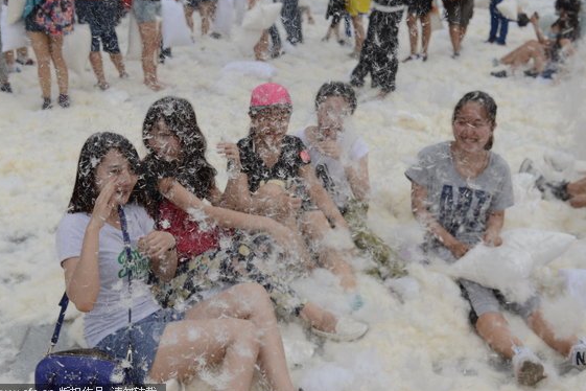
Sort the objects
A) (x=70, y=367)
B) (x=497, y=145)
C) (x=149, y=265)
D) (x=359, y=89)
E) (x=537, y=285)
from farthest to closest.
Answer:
(x=359, y=89), (x=497, y=145), (x=537, y=285), (x=149, y=265), (x=70, y=367)

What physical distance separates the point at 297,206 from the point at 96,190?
3.53ft

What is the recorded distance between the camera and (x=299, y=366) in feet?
8.22

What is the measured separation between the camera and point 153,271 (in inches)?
102

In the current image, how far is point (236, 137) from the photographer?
16.0 feet

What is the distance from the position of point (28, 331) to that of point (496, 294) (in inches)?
96.2

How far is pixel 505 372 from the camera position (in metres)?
2.53

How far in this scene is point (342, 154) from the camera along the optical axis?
3.43 m

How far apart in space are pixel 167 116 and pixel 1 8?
4012mm

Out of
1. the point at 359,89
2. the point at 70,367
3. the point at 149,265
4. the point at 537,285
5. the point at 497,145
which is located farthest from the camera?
the point at 359,89

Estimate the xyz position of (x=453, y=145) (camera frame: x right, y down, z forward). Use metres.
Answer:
(0.97, -0.30, 3.26)

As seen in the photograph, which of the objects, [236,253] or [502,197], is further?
[502,197]

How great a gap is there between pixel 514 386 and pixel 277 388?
108cm

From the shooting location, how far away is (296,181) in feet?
10.1

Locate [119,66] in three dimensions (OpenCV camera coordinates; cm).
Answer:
(-197, -146, 611)

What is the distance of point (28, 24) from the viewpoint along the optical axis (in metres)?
5.09

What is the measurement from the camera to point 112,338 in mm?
2234

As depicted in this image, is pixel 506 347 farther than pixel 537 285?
No

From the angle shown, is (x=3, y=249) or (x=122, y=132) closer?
(x=3, y=249)

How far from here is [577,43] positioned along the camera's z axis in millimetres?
6853

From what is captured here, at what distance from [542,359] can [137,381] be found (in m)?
1.89

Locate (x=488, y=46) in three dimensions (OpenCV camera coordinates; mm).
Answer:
(2900, -2211, 8035)

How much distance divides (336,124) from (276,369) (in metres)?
1.64
